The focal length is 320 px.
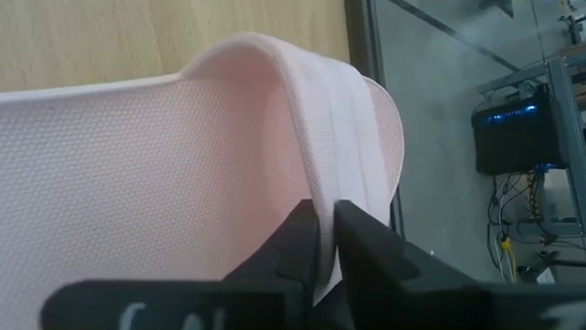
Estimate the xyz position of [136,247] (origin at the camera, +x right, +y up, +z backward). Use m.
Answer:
(-0.056, -0.029, -0.113)

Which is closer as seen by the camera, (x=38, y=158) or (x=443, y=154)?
(x=38, y=158)

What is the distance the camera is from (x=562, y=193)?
7.277 feet

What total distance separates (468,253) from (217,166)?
91.36 inches

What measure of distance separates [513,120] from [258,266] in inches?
103.07

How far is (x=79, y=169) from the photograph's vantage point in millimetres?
102

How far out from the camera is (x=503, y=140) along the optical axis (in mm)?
2219

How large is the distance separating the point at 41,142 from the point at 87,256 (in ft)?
0.13

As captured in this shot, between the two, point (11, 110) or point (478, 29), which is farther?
point (478, 29)

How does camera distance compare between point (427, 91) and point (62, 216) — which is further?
point (427, 91)

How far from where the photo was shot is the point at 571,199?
210.8cm

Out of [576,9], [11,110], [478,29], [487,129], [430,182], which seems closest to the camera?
[11,110]

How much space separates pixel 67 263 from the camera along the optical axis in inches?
4.02

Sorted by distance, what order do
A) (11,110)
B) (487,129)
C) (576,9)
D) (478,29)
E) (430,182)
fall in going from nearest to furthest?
(11,110) < (430,182) < (487,129) < (478,29) < (576,9)

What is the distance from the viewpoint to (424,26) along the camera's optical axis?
2.20m

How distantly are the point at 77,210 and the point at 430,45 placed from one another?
247.9cm

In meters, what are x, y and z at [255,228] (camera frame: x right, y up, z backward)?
(-0.016, -0.027, -0.135)

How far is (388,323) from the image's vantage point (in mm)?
63

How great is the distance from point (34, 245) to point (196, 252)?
0.169ft

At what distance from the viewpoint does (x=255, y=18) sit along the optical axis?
7.10 inches

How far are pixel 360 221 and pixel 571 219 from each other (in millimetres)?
2820

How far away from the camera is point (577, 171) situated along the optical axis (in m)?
2.01

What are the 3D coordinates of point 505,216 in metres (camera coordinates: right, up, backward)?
(1.559, -0.380, -2.360)
